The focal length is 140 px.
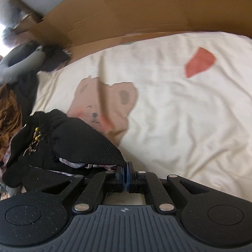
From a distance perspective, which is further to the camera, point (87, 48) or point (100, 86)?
point (87, 48)

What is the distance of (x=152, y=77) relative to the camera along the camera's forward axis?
26.2 cm

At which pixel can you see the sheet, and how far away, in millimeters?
(204, 116), 190 millimeters

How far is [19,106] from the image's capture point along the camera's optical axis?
0.466m

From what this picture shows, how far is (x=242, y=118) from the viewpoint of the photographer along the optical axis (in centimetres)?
15.5

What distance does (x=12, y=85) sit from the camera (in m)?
0.460

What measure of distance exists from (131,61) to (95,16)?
9.37 inches

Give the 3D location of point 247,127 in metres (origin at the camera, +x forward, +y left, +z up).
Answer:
(0.147, -0.169, 0.000)

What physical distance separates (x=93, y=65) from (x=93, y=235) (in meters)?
0.400

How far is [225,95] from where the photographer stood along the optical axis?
0.179 metres

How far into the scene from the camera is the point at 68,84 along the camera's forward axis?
1.319 feet

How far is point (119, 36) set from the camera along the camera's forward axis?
0.412 m

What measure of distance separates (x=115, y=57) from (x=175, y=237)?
37.7cm

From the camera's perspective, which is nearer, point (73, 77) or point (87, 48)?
point (73, 77)

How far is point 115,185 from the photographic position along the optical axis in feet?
0.302

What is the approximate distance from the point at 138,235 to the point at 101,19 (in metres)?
0.508

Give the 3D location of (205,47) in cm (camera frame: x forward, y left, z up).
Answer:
(22.2, -15.8, 15.8)

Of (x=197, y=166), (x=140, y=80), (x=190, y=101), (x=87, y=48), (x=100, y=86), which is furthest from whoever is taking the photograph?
(x=87, y=48)

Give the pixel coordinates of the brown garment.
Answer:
[1, 124]
